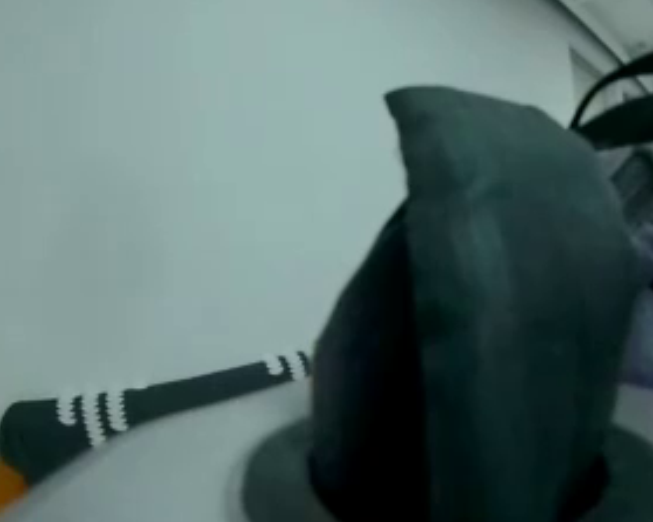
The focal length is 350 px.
<question>Work out how far the spot at (148, 136) is from the camera's viewpoint. [cm] Answer in JSON.</question>
<answer>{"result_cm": 110}</answer>
<question>the depth at the spot at (459, 76), in cm? Answer in JSON.</question>
<answer>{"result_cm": 173}</answer>
<question>Checking: how far is the spot at (129, 55) from my camera right now, in cm? Answer in JSON.</question>
<answer>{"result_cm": 101}</answer>
<question>Please tell me the depth of the spot at (319, 36) as seen from the camera. [cm] Answer in JSON.</question>
<answer>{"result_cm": 131}</answer>
<question>What is the distance between the camera and the spot at (567, 15), in cm? Answer in JSON.</question>
<answer>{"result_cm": 230}</answer>
